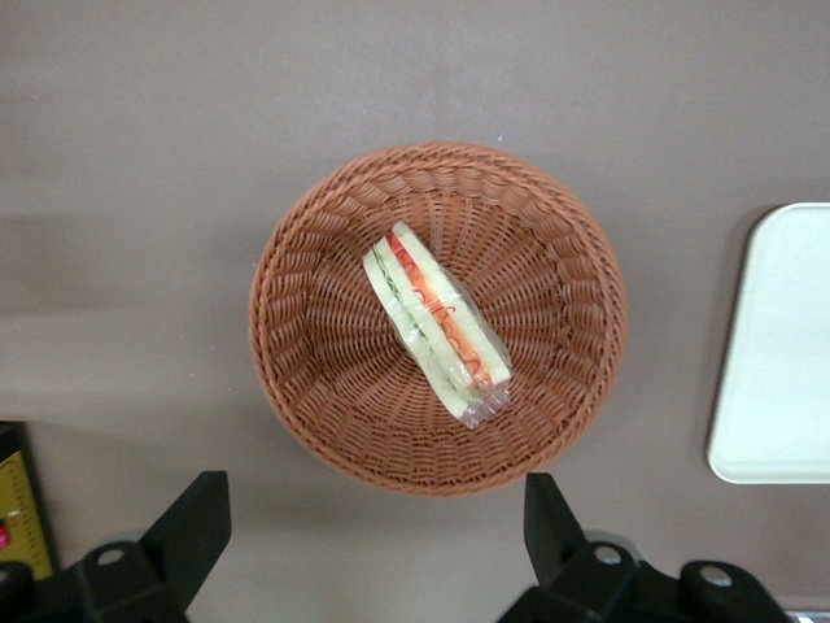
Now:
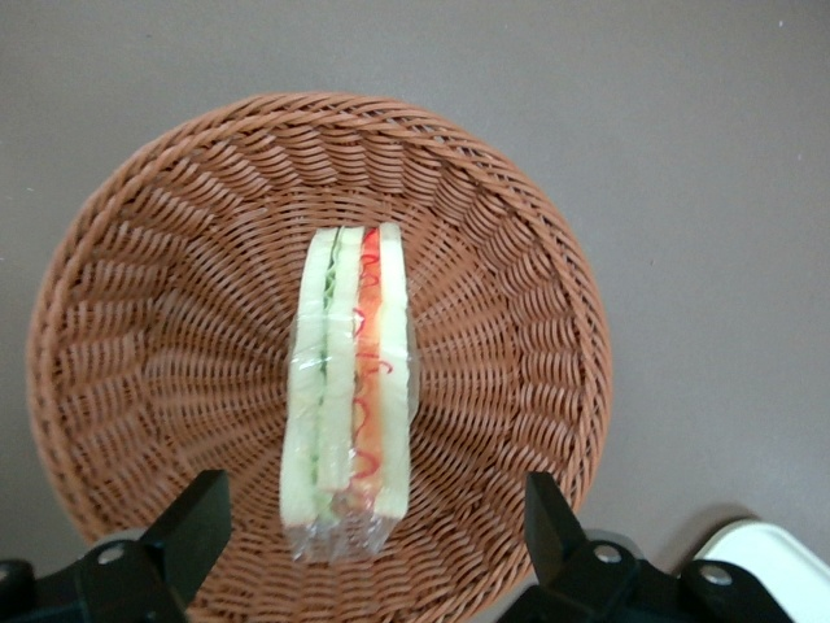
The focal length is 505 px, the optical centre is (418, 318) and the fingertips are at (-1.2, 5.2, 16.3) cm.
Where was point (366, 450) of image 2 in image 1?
[469, 359]
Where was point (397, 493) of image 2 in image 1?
[498, 368]
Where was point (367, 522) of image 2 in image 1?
[493, 390]
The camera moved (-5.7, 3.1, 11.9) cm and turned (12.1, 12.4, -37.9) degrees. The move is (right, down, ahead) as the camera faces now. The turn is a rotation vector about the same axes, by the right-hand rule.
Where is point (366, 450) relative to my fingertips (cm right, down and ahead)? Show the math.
Match in image 1: (469, 359)
Lens distortion: small
With the camera's turn undone = (469, 359) rotated by (-12.1, -12.4, 37.9) degrees = (293, 451)
Disparity in x = 293 - 366 = -73 px
Pixels from centre = 293 - 418 = -125 px
Depth = (focal length × move right - pixels from centre × move ahead) / disparity = (505 × (-5.7) - (-125) × 11.9) / (-73) = (-2878.5 - (-1487.5)) / (-73) = -1391 / (-73) = 19.1 cm
Right of the camera = (x - centre x) × depth / focal length = (366 - 418) × 19.1 / 505 = -2.0 cm
Down from the camera = (y - centre y) × depth / focal length = (450 - 318) × 19.1 / 505 = 5.0 cm
Offset = (right, down, depth) - fingertips = (-2.0, 5.0, 19.1) - (-1.2, 5.2, 16.3) = (-0.8, -0.2, 2.8) cm
Would closing now pinch that exact spot? no
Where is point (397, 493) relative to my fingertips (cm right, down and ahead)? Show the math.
Match in image 1: (498, 368)
Lens distortion: small
With the camera's turn undone = (498, 368) rotated by (-12.1, -12.4, 37.9) degrees = (311, 477)
Disparity in x = 311 - 397 = -86 px
Pixels from centre = 311 - 418 = -107 px
Depth = (focal length × move right - pixels from centre × move ahead) / disparity = (505 × (-5.7) - (-107) × 11.9) / (-86) = (-2878.5 - (-1273.3)) / (-86) = -1605.2 / (-86) = 18.7 cm
Right of the camera = (x - centre x) × depth / focal length = (397 - 418) × 18.7 / 505 = -0.8 cm
Down from the camera = (y - centre y) × depth / focal length = (493 - 318) × 18.7 / 505 = 6.5 cm
Offset = (right, down, depth) - fingertips = (-0.8, 6.5, 18.7) - (-1.2, 5.2, 16.3) = (0.4, 1.3, 2.4) cm
Would closing now pinch that exact spot? no
